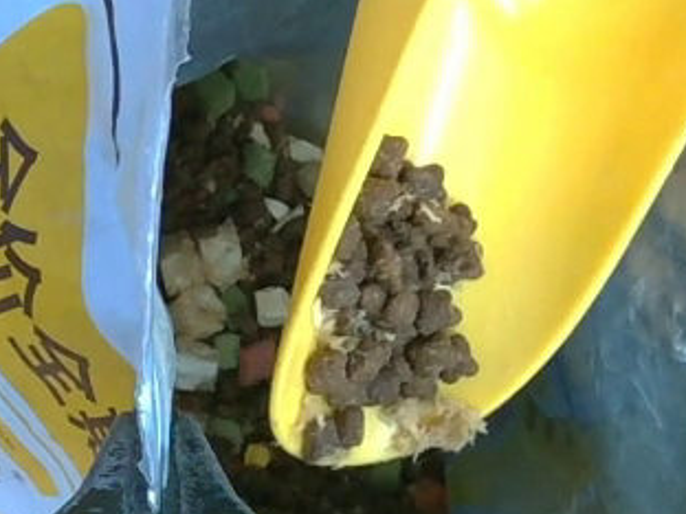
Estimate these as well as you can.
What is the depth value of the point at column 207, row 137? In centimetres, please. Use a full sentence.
The distance from the camera to the point at column 207, row 137 is 32.5 centimetres.

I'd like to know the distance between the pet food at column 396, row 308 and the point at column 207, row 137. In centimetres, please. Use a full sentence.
The Euclidean distance from the pet food at column 396, row 308 to the point at column 207, row 137 measures 17.9 centimetres.

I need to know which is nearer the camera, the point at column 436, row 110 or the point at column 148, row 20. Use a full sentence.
Of the point at column 436, row 110 and the point at column 148, row 20, nearest the camera position is the point at column 148, row 20.

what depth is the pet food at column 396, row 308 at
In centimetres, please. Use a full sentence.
From where the picture was taken, the pet food at column 396, row 308 is about 16.3 centimetres away.

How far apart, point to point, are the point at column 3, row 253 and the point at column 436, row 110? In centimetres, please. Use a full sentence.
The direct distance between the point at column 3, row 253 and the point at column 436, row 110 works out to 7.5 centimetres.

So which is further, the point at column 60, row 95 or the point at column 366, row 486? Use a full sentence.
For the point at column 60, row 95 versus the point at column 366, row 486, the deeper object is the point at column 366, row 486.

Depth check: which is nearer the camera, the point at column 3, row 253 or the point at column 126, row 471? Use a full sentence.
Of the point at column 3, row 253 and the point at column 126, row 471, the camera is closer to the point at column 126, row 471.

